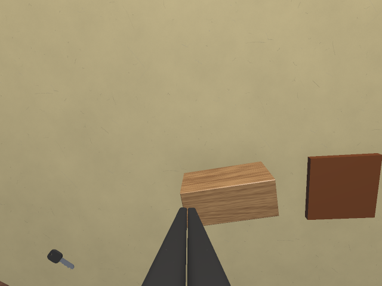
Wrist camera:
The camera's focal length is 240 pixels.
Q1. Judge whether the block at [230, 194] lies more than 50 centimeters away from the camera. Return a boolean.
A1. false

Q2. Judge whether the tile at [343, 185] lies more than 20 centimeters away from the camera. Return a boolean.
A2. true

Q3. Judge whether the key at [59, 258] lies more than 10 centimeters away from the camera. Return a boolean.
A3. true

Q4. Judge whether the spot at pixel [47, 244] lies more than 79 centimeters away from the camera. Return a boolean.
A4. false

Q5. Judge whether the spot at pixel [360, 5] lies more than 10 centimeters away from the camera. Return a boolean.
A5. true

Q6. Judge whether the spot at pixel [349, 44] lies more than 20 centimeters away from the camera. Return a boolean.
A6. true

